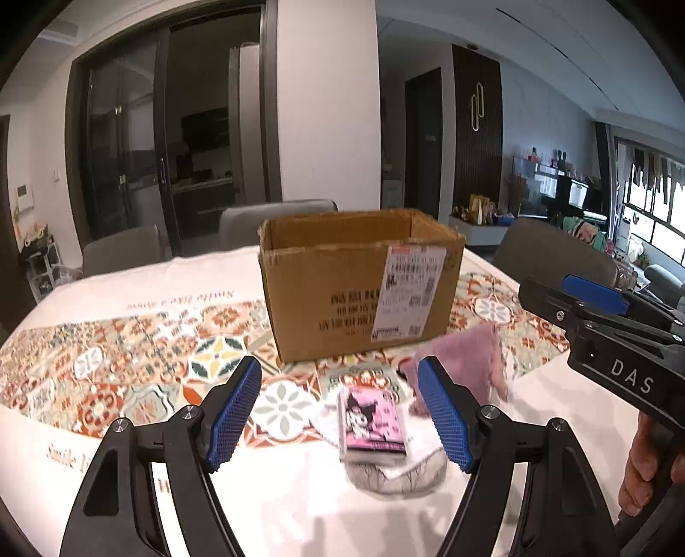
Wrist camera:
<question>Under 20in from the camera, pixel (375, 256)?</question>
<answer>Yes.</answer>
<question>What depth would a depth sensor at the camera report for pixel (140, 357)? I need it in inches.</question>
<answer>Close to 12.5in.</answer>
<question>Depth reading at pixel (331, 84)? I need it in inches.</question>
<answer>I'd say 44.6in.</answer>
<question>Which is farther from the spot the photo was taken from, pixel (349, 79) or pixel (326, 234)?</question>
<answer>My answer is pixel (349, 79).</answer>
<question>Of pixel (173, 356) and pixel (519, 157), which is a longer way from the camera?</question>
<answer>Pixel (519, 157), it's more distant.</answer>
